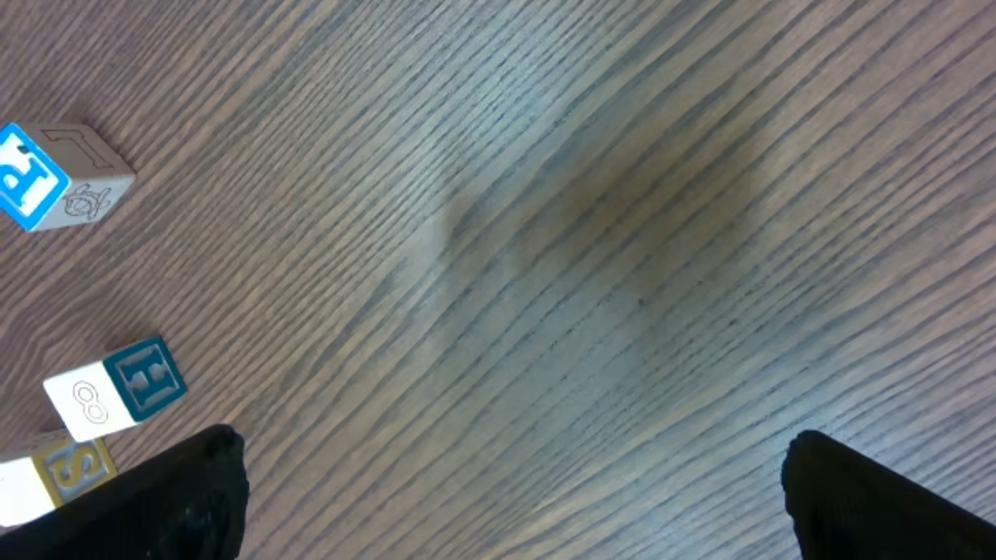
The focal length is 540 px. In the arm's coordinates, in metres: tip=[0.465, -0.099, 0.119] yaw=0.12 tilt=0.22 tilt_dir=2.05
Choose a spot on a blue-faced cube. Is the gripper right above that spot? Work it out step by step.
Blue-faced cube: at (69, 176)
Where the gripper would land: (553, 278)
Error right in the image ≈ -0.184 m
Error up in the image ≈ 0.040 m
Image right, in the arm's axes = (cos(yaw), sin(yaw)) = (cos(0.12), sin(0.12)) = (0.993, 0.120)
Image up, in the arm's axes = (-sin(yaw), cos(yaw)) = (-0.120, 0.993)
Move = error right × image right + error up × image up = -0.184 × (0.993, 0.120) + 0.040 × (-0.120, 0.993) = (-0.188, 0.018) m
Target = tip + move = (0.465, -0.099) + (-0.188, 0.018) = (0.277, -0.081) m
Length of the move = √((-0.188)² + 0.018²) = 0.189 m
Lined up (within 0.02 m)? 0.189 ≥ 0.02, so no
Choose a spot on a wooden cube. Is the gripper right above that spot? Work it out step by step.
Wooden cube: at (54, 467)
Where the gripper would land: (553, 278)
Error right in the image ≈ -0.220 m
Error up in the image ≈ -0.089 m
Image right, in the arm's axes = (cos(yaw), sin(yaw)) = (cos(0.12), sin(0.12)) = (0.993, 0.120)
Image up, in the arm's axes = (-sin(yaw), cos(yaw)) = (-0.120, 0.993)
Move = error right × image right + error up × image up = -0.220 × (0.993, 0.120) + (-0.089) × (-0.120, 0.993) = (-0.208, -0.115) m
Target = tip + move = (0.465, -0.099) + (-0.208, -0.115) = (0.257, -0.214) m
Length of the move = √((-0.208)² + (-0.115)²) = 0.238 m
Lined up (within 0.02 m)? 0.238 ≥ 0.02, so no
